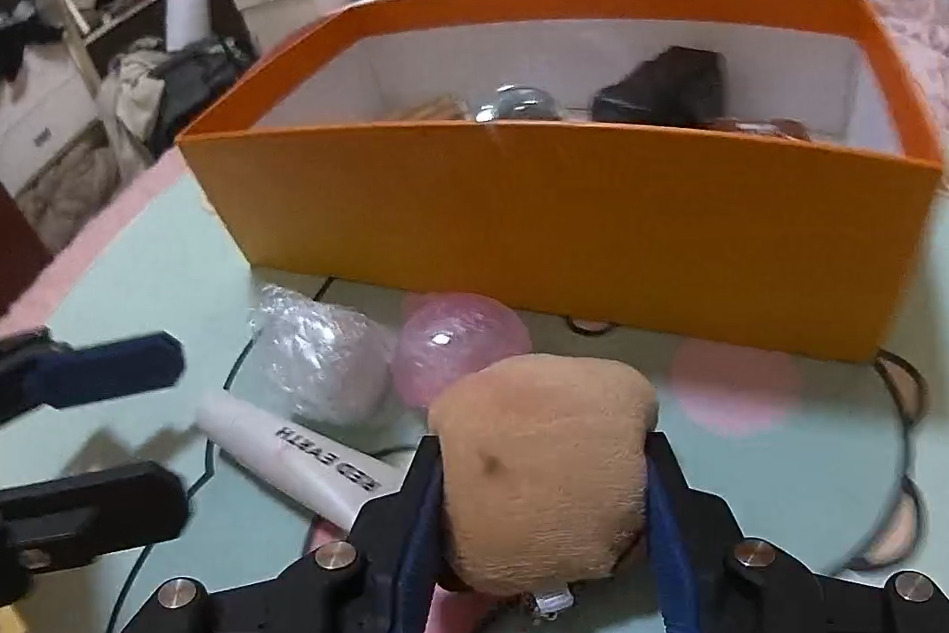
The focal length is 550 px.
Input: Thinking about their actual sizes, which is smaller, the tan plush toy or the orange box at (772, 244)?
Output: The tan plush toy
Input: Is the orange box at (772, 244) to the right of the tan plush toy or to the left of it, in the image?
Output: Right
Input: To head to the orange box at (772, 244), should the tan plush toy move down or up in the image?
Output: Up
